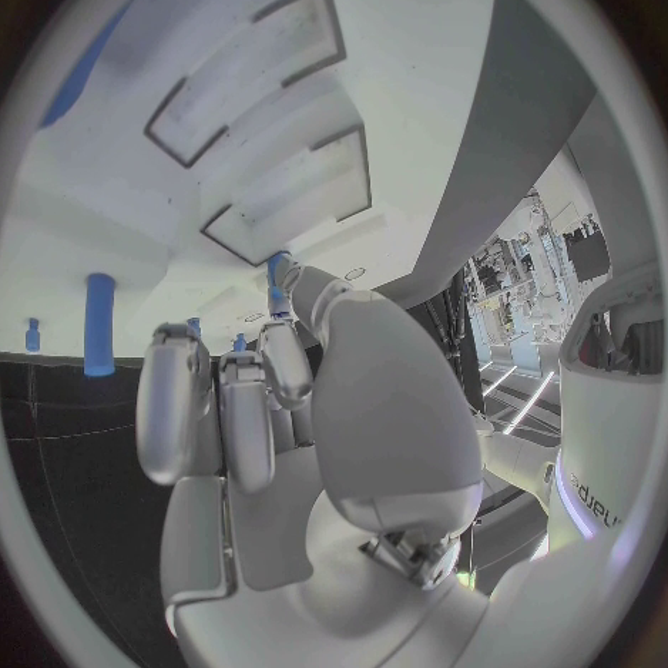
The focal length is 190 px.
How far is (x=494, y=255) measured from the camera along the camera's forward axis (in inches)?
92.89

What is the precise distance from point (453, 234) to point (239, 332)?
0.307 meters

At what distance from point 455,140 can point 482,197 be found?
0.091 meters

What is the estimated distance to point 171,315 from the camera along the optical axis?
0.468 ft

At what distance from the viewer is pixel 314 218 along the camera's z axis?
0.087 metres

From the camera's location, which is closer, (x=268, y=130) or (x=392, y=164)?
(x=268, y=130)

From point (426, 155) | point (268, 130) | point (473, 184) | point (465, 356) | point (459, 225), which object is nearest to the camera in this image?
point (268, 130)

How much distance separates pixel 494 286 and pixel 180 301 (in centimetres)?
356.8

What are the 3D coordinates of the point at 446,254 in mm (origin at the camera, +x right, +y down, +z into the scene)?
(167, -93, 247)

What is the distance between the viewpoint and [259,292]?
0.557 ft

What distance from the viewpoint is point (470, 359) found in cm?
129.1

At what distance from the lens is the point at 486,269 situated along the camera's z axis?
8.281 feet

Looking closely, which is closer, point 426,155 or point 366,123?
point 366,123

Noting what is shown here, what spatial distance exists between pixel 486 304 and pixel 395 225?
293.9 cm

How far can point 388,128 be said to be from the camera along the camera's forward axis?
66 millimetres

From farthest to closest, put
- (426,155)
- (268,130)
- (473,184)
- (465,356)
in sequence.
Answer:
(465,356), (473,184), (426,155), (268,130)

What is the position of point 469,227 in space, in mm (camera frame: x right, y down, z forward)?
(162, -101, 183)

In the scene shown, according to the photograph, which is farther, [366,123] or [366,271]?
[366,271]

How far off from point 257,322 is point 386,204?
0.593ft

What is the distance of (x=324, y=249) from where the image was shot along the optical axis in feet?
0.451

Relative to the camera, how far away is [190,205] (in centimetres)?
6.7

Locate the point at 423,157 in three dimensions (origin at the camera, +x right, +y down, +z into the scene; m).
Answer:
(0.051, -0.079, 0.084)

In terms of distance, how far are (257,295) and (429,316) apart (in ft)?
2.320
